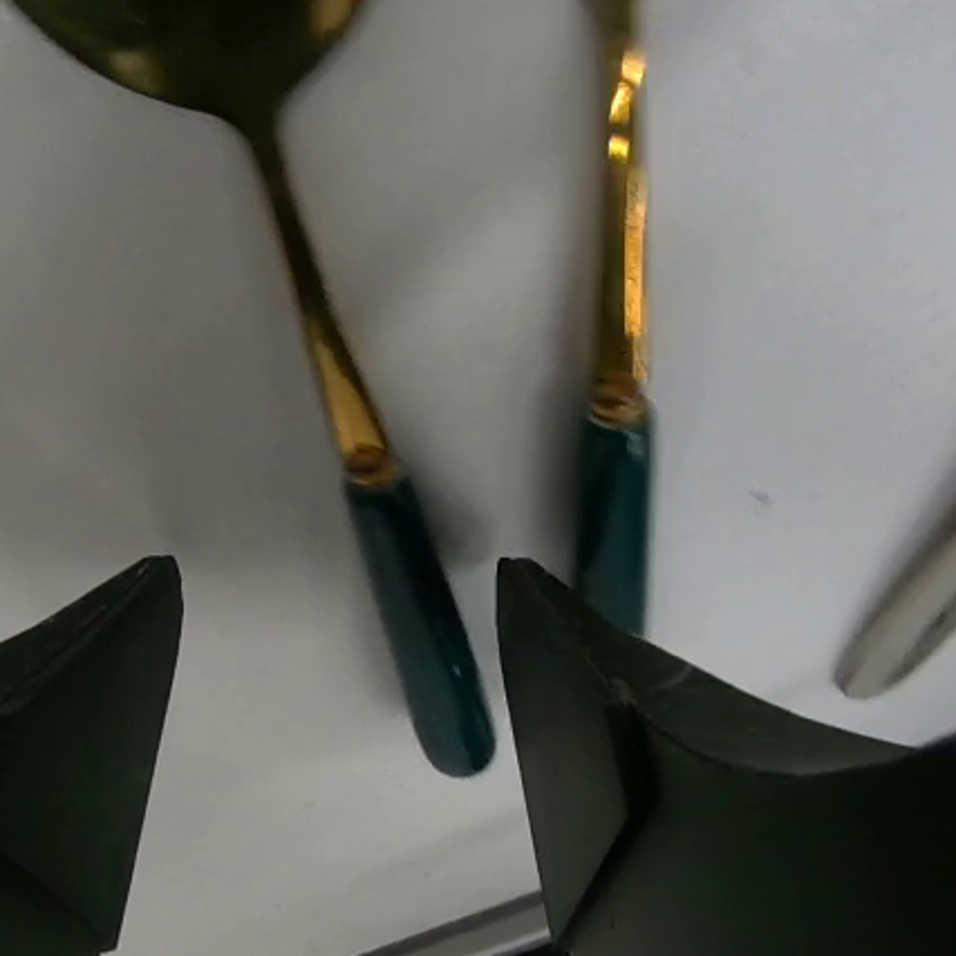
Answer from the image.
Query: Depth estimate for the gold spoon at (209, 21), please.
A. 0.158 m
B. 0.052 m
C. 0.091 m
D. 0.276 m
Result: C
Query: Would lining up on the gold spoon at (209, 21) mean heading right?
A. Yes
B. No
Result: B
